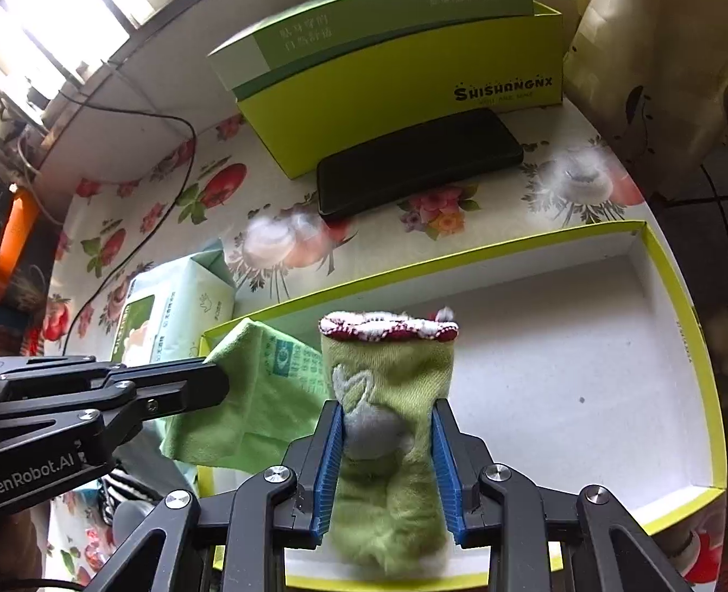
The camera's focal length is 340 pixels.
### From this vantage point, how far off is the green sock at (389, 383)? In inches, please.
4.3

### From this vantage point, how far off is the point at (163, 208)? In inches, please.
15.3

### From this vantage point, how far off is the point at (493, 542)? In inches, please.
2.3

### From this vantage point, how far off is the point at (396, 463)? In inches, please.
4.3

